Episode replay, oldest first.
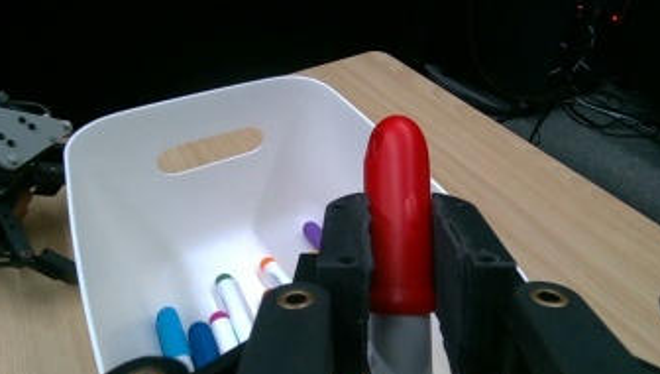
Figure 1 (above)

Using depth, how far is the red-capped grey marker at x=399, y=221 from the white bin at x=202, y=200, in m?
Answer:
About 0.290 m, straight-line.
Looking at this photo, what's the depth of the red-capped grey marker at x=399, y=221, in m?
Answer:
I'd say 0.097 m.
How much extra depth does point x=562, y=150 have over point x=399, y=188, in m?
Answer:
1.454 m farther.
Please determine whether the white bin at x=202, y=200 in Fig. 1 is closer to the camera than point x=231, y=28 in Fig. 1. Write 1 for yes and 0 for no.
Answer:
1
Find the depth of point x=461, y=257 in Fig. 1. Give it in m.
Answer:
0.075 m or so.
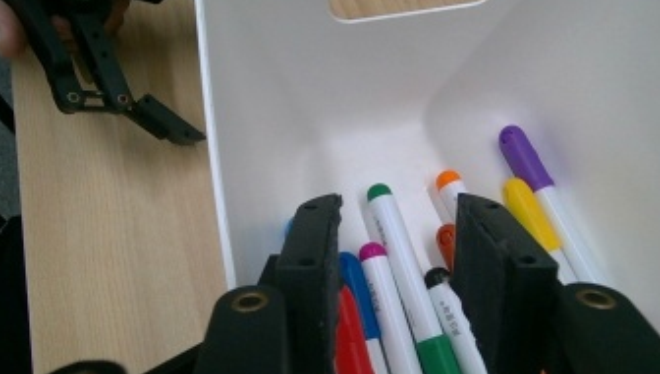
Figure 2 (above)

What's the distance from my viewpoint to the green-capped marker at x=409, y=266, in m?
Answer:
0.218 m or so.
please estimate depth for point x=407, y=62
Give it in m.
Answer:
Estimated at 0.226 m.
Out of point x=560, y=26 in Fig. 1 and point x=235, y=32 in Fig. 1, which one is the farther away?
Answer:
Point x=560, y=26 in Fig. 1 sits farther back.
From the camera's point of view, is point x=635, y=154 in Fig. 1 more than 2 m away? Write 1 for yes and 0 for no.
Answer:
0
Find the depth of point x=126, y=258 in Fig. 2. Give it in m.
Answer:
0.242 m from the camera.
